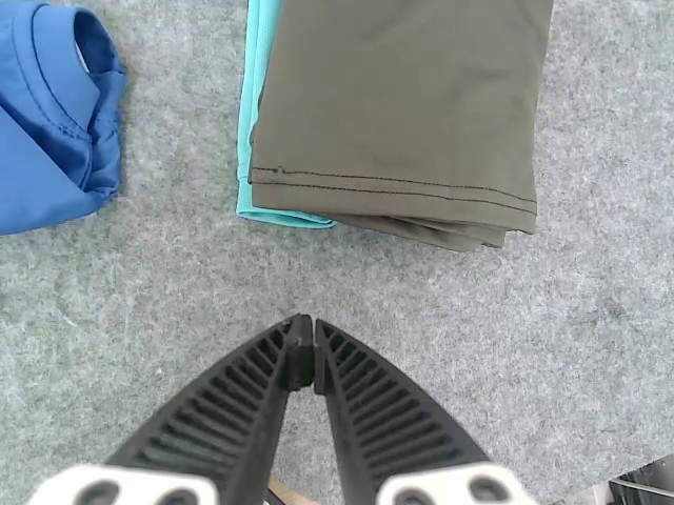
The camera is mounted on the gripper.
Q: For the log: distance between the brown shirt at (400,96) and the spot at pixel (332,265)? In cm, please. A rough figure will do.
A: ~10 centimetres
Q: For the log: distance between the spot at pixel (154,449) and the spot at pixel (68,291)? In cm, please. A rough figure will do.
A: ~19 centimetres
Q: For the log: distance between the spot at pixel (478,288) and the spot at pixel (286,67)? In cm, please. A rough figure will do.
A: ~17 centimetres
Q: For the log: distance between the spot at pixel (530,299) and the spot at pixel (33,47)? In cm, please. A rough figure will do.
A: ~29 centimetres
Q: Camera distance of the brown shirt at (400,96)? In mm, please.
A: ~240 millimetres
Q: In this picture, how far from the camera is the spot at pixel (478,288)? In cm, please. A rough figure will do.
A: ~29 centimetres
